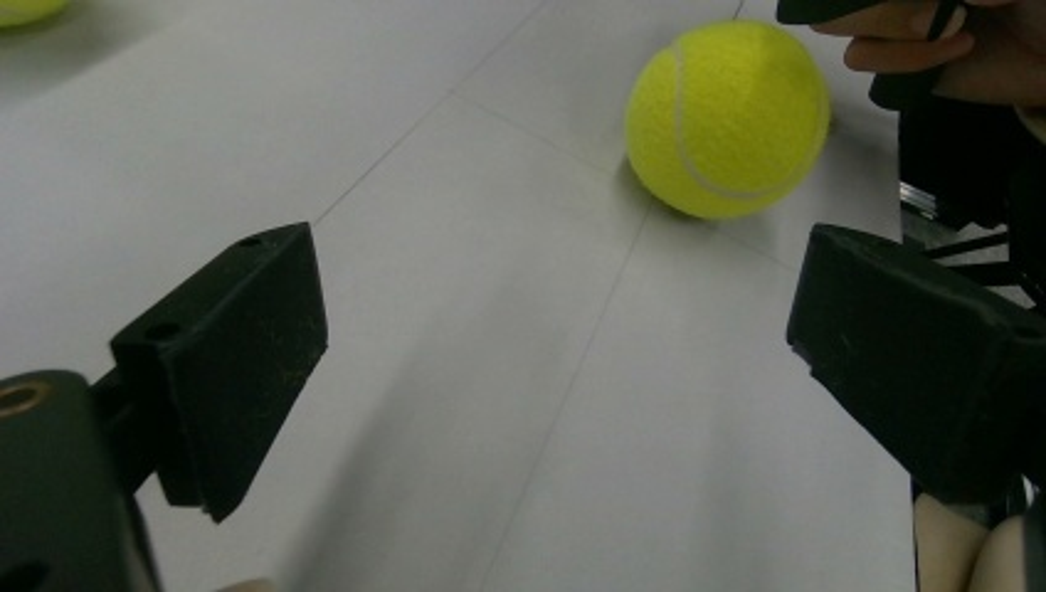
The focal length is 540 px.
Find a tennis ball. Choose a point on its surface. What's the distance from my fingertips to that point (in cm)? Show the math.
Where the fingertips would meet: pixel (546, 272), depth ≈ 10.8 cm
Tennis ball: pixel (728, 114), depth ≈ 16.3 cm
Forward = object depth − fingertip depth = 16.3 − 10.8 = 5.5 cm
Right of the fingertips ≈ 5.8 cm
Down from the fingertips ≈ -5.1 cm
Straight-line distance = √(forward² + right² + down²) = √(5.5² + 5.8² + (-5.1)²) = 9.5 cm
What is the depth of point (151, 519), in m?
0.113
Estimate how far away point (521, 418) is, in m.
0.148
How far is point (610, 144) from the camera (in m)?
0.226
